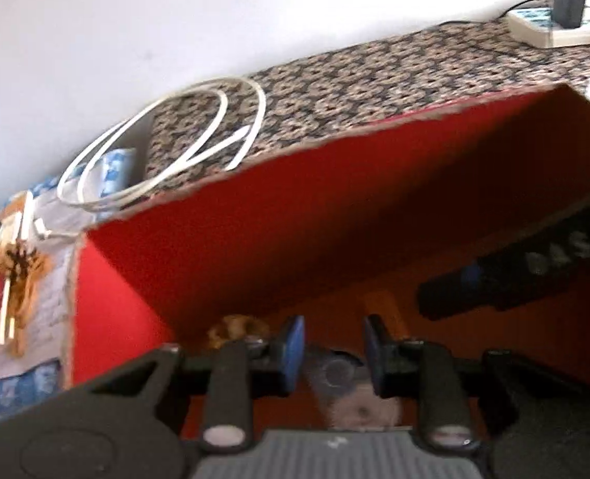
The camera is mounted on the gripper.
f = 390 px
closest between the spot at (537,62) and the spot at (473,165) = spot at (473,165)
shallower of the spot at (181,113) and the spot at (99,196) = spot at (99,196)
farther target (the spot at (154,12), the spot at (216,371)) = spot at (154,12)
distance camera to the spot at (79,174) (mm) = 469
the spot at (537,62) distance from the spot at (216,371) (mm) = 544
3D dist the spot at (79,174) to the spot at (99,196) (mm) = 88
